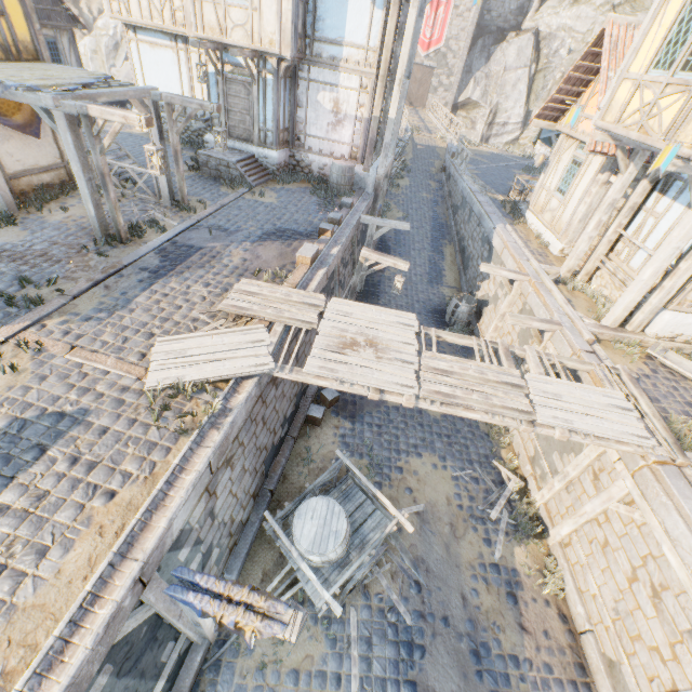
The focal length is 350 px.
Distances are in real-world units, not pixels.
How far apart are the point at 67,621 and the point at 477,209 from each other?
1749 cm

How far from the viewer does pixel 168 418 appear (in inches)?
207

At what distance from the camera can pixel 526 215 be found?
1502 cm

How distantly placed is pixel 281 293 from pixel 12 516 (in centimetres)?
544

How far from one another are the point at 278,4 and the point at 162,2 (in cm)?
555

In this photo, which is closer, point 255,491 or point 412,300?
point 255,491

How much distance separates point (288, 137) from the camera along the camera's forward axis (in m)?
14.4

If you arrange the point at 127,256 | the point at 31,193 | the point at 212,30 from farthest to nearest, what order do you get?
the point at 212,30, the point at 31,193, the point at 127,256

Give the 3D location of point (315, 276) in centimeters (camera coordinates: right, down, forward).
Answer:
(-80, -181, 900)

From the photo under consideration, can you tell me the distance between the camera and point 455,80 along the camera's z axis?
1548 inches

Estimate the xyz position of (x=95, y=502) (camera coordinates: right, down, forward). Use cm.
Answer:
(-308, 192, 425)

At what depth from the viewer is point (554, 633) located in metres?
6.73

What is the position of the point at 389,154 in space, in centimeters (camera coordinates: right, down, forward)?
(199, -871, 1570)

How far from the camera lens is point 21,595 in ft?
11.5

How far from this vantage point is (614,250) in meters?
10.2

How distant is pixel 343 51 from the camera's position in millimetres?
12227

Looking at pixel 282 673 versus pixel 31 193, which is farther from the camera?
pixel 31 193

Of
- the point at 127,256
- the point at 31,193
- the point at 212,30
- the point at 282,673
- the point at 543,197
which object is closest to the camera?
the point at 282,673

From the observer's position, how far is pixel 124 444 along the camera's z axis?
15.9 ft

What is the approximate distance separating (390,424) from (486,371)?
3874 mm

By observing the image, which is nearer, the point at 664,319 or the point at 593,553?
the point at 593,553

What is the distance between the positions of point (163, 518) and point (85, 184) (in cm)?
785

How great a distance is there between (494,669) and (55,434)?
8.22 m
